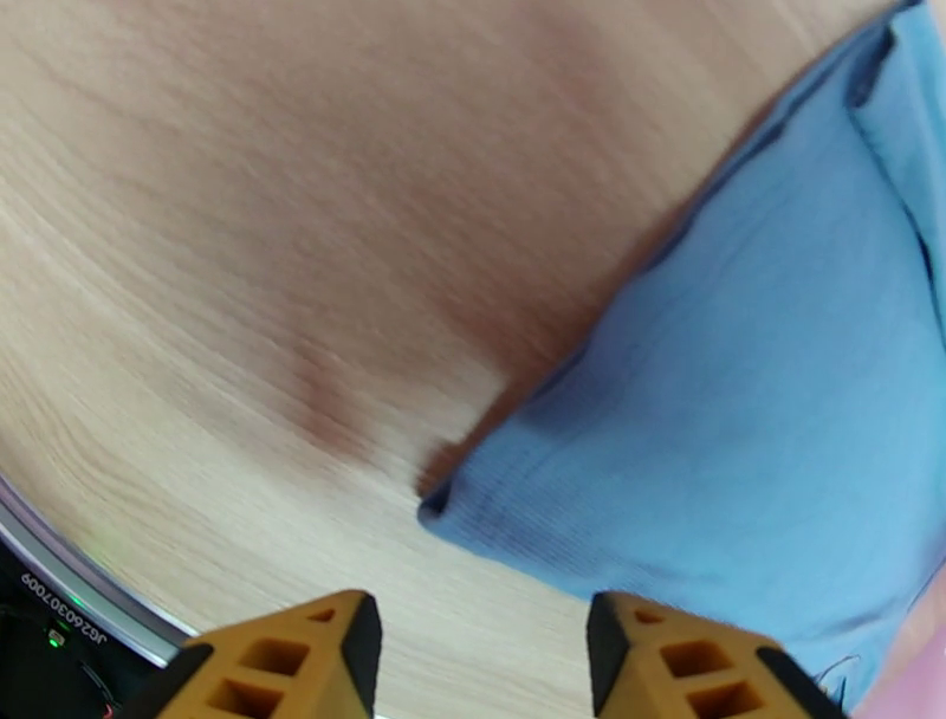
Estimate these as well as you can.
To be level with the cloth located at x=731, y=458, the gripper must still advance 51 mm.
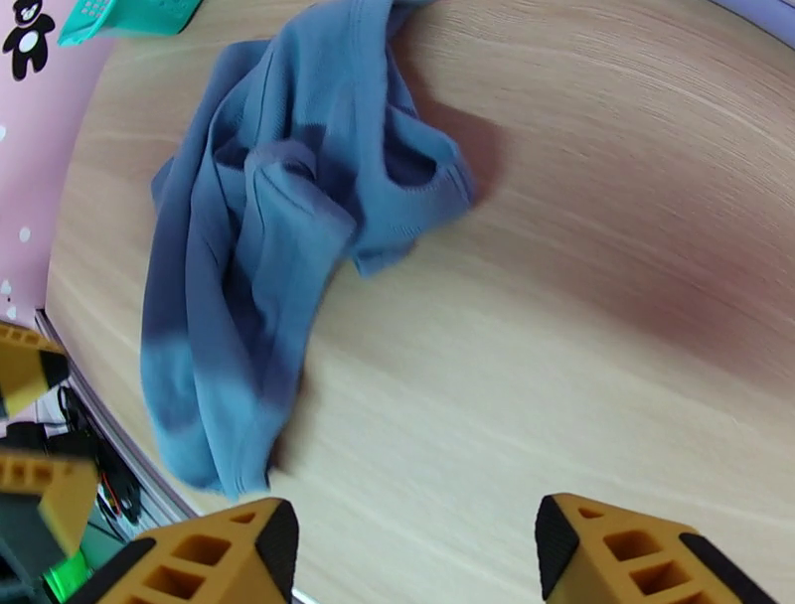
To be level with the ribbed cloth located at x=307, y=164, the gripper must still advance 131 mm.
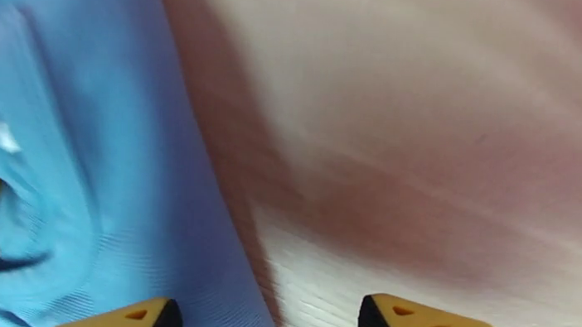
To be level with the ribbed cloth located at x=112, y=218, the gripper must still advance 19 mm.
